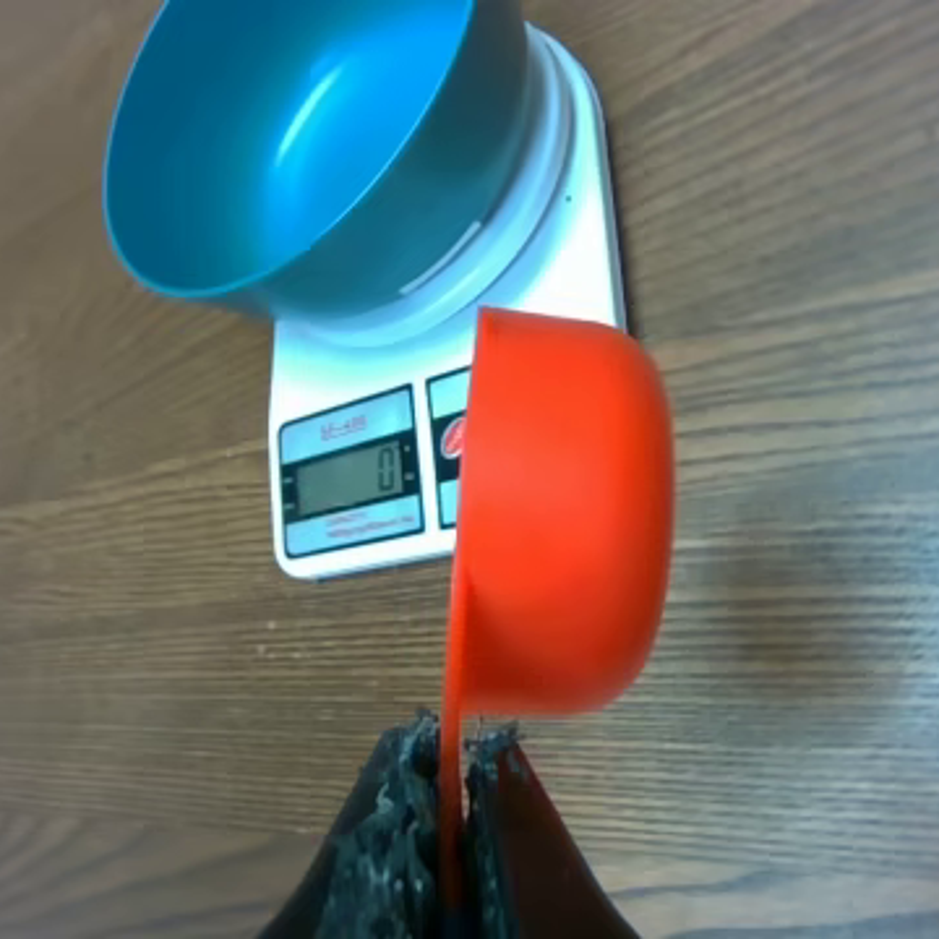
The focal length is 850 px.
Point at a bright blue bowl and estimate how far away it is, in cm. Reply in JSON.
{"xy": [316, 129], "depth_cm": 35.1}
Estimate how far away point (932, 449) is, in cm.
23.2
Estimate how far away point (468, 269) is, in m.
0.288
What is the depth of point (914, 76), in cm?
26.4
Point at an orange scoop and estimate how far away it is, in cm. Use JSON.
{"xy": [567, 473], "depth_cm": 10.7}
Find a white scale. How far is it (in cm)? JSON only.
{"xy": [369, 376], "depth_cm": 32.4}
